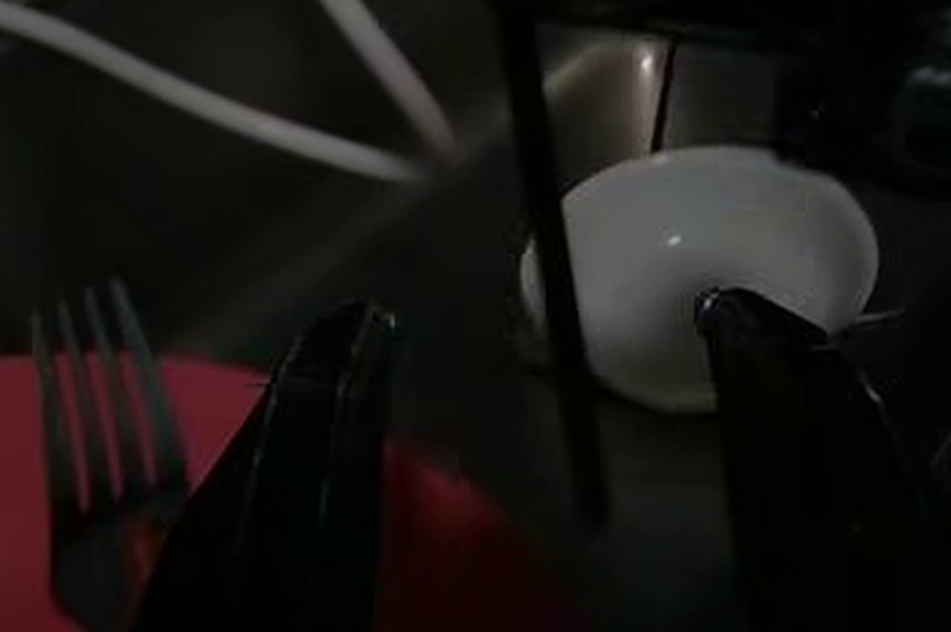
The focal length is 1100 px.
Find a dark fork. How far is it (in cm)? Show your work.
Pixel: (114, 511)
Opposite edges: (46, 481), (186, 470)
Span in pixels = sqrt((186 - 46)^2 + (481 - 470)^2) = 140 px
True span: about 2.3 cm
Distance from the camera = focal length * true span / span in pixels = 1100 * 2.3 / 140 = 18.1 cm
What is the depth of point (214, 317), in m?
0.482
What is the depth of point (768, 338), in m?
0.095
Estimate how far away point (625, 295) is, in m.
0.471
